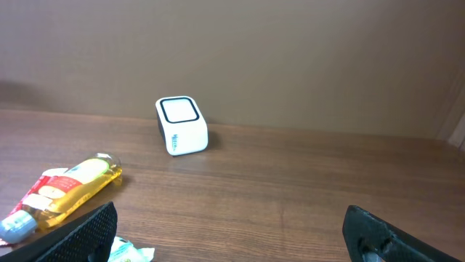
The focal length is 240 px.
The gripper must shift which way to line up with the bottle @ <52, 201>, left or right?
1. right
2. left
2
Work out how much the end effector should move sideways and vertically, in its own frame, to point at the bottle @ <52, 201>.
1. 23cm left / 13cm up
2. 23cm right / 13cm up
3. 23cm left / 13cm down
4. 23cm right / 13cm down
3
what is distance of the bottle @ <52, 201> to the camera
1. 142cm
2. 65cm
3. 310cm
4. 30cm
4
